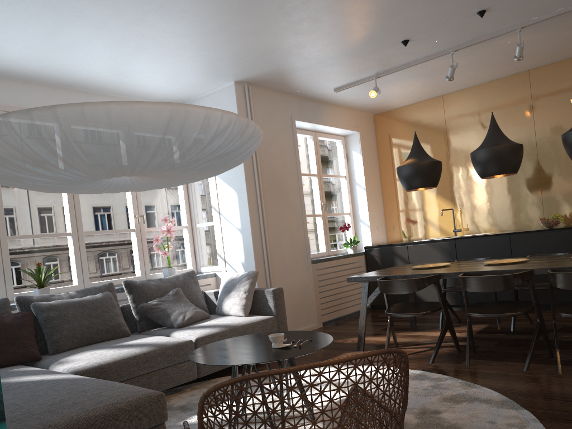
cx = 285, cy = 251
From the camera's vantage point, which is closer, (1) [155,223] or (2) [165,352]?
(2) [165,352]

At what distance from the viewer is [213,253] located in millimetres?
57966

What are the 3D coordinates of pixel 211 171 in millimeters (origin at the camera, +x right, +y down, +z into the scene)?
(-379, -412, 2531)

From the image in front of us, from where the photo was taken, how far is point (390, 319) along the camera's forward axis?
4300mm

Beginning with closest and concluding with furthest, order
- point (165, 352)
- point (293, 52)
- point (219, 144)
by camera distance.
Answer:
point (219, 144) < point (165, 352) < point (293, 52)

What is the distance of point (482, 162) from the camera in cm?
405

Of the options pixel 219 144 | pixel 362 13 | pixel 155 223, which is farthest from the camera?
pixel 155 223

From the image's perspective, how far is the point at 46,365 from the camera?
132 inches

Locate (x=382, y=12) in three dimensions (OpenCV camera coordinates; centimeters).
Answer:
(77, -190, 393)

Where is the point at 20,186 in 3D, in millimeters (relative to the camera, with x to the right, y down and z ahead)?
(-1260, -311, 2349)

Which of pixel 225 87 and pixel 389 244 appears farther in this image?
pixel 389 244

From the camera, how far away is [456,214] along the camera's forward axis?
261 inches

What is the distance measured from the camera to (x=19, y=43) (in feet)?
12.3

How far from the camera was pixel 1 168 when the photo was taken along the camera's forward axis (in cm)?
208

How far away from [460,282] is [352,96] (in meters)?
3.39

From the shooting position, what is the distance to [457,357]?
12.8ft

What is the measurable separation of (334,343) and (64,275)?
50204 mm

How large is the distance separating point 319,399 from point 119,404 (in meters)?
1.41

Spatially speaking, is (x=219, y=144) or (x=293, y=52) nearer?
(x=219, y=144)

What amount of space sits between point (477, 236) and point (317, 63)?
2.71 m

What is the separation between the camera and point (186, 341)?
3.75 metres

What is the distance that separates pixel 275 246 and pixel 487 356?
248 cm

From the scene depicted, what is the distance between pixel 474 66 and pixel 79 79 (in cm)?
418
